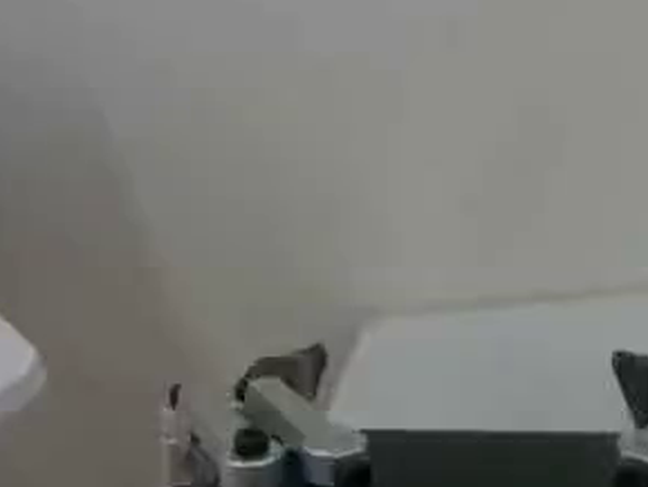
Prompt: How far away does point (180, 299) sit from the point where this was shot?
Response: Approximately 91.7 cm.

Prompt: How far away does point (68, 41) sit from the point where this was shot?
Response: Approximately 80.5 cm.

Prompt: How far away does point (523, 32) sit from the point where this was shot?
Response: Approximately 65.6 cm.

